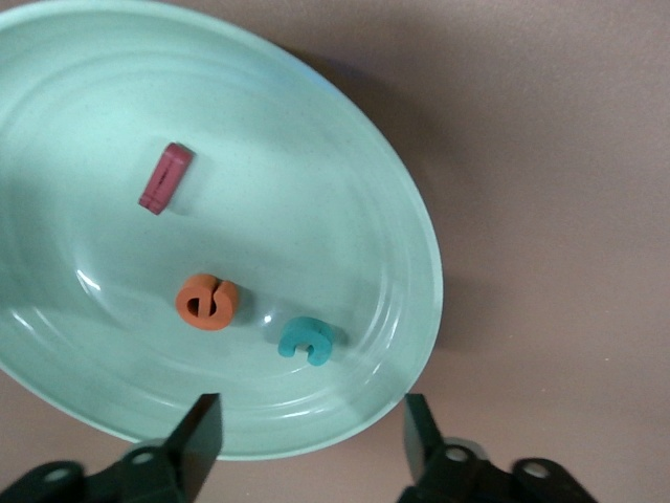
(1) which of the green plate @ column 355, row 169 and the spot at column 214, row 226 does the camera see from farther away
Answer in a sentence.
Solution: Between the green plate @ column 355, row 169 and the spot at column 214, row 226, the more distant from the lens is the spot at column 214, row 226.
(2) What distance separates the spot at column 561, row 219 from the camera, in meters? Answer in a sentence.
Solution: The camera sees the spot at column 561, row 219 at a depth of 0.155 m.
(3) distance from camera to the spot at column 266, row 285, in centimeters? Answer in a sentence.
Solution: The spot at column 266, row 285 has a depth from the camera of 17.3 cm.
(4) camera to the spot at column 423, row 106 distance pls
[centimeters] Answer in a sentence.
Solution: The spot at column 423, row 106 appears at a camera distance of 13.7 cm.
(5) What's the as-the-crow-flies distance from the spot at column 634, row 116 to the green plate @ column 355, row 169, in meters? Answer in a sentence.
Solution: The 3D distance between the spot at column 634, row 116 and the green plate @ column 355, row 169 comes to 0.095 m.
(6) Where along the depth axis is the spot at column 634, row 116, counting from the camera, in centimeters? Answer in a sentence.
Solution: Along the camera's viewing axis, the spot at column 634, row 116 is 13.5 cm out.
